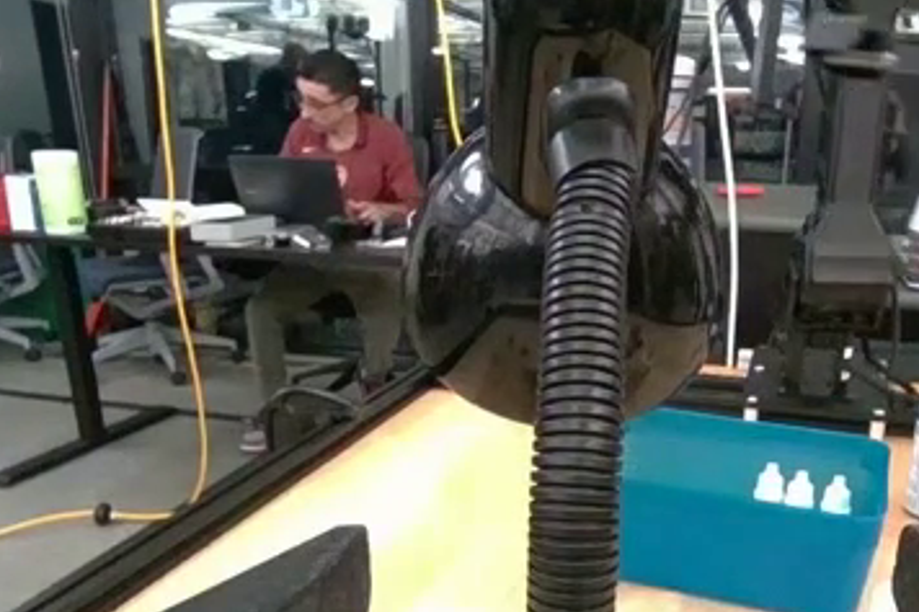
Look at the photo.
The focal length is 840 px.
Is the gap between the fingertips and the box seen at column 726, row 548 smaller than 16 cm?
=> no
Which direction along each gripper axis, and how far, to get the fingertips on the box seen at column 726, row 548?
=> 7.5 cm to the right, 16.3 cm down, 30.3 cm forward
